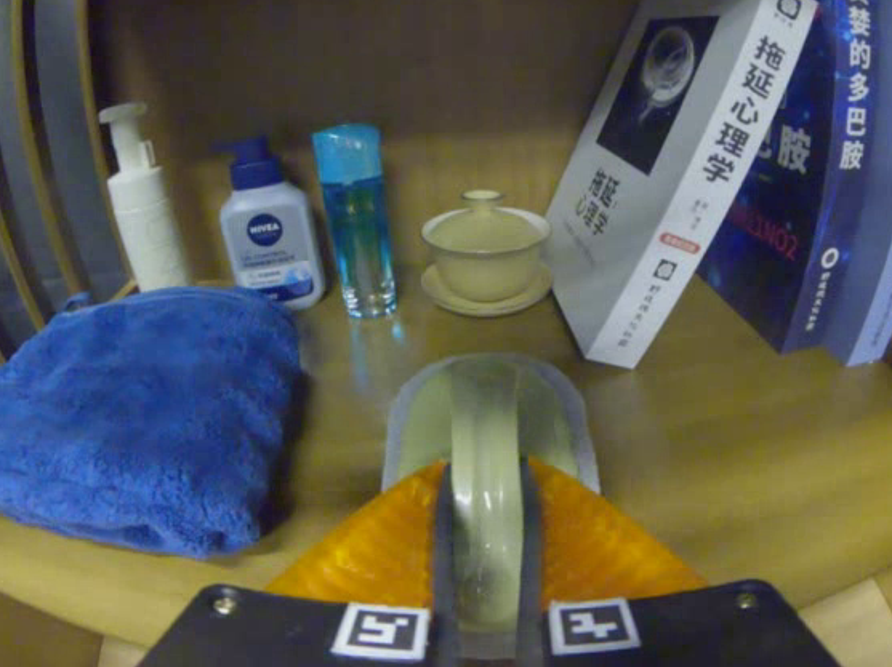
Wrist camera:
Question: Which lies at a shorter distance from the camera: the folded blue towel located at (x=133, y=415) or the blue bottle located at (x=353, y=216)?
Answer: folded blue towel

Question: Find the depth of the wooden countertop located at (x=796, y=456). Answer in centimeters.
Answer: 20.5

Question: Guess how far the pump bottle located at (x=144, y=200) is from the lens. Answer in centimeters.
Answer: 30.2

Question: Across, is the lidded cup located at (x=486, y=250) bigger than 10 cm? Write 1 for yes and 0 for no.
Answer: 0

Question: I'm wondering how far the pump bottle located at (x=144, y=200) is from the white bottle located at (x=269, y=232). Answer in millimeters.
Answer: 98

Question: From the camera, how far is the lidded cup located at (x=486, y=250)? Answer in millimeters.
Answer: 309

